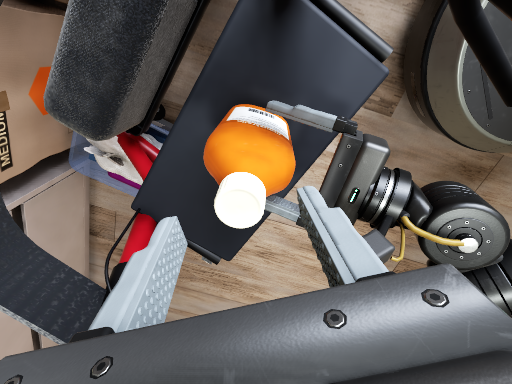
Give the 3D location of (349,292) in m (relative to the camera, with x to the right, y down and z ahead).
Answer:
(0.021, 0.023, 0.060)

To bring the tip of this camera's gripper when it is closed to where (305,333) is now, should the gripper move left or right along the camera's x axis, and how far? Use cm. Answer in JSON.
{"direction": "right", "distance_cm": 1.9}

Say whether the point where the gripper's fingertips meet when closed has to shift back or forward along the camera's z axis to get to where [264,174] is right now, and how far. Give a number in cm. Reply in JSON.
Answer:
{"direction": "forward", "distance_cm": 8.2}

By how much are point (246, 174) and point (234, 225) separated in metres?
0.041

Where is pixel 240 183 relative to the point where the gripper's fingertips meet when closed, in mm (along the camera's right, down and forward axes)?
(-2, -20, 44)

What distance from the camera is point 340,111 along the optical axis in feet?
1.341

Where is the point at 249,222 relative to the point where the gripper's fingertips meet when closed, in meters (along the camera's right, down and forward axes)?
(0.004, 0.009, 0.055)

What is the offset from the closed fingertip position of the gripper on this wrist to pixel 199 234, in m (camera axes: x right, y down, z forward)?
(-0.104, 0.071, 0.382)

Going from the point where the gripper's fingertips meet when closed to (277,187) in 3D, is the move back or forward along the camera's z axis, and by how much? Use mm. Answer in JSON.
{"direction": "forward", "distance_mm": 109}

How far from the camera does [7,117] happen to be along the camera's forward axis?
2.188ft

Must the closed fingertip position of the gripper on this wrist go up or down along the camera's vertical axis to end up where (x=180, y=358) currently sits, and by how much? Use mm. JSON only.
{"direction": "down", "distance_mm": 20}

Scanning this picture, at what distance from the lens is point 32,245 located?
0.358 metres

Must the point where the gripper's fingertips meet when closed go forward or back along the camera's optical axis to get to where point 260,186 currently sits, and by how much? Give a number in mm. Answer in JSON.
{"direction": "forward", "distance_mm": 57}

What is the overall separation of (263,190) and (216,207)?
0.039 meters

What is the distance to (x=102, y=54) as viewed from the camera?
0.417m

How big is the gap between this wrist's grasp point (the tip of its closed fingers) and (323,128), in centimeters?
16.5

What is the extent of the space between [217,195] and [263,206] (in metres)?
0.035

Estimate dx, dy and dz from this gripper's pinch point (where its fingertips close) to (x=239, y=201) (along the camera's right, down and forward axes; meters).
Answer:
(-0.003, -0.007, 0.047)

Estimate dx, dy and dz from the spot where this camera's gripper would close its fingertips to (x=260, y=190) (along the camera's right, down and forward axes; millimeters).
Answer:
(12, -15, 52)

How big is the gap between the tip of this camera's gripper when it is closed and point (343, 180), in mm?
159
